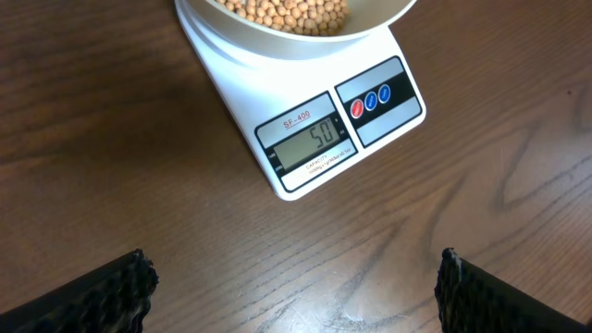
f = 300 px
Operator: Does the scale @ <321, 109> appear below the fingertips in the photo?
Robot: No
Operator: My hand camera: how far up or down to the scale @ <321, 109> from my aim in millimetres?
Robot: 10 millimeters up
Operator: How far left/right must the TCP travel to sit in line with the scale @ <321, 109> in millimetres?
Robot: 18 millimeters right
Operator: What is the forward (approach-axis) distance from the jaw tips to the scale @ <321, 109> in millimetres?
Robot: Approx. 157 millimeters
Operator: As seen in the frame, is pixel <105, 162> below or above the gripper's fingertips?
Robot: Above
